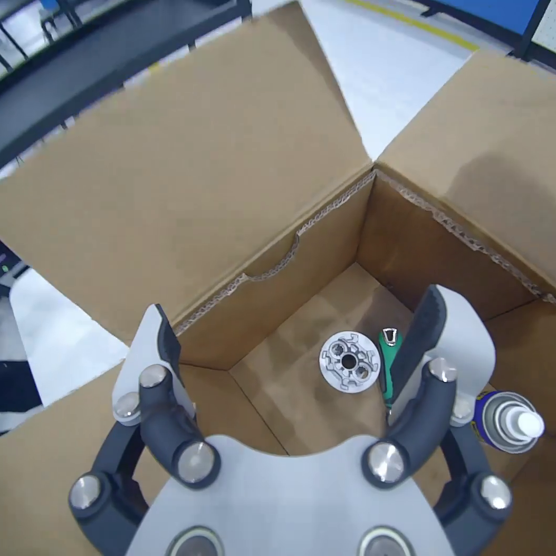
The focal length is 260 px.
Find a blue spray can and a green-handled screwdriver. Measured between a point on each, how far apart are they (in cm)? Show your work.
Blue spray can: at (504, 421), depth ≈ 17.6 cm
Green-handled screwdriver: at (389, 338), depth ≈ 28.5 cm
Offset across the image ≈ 6.0 cm
Depth offset = 28.5 - 17.6 = 10.9 cm
Total distance = √(offset across the image² + depth offset²) = √(6.0² + 10.9²) = 12.4 cm
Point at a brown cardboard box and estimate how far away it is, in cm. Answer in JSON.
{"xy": [256, 220], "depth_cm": 17.9}
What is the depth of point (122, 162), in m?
0.136
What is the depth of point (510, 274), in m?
0.170
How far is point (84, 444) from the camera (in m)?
0.137
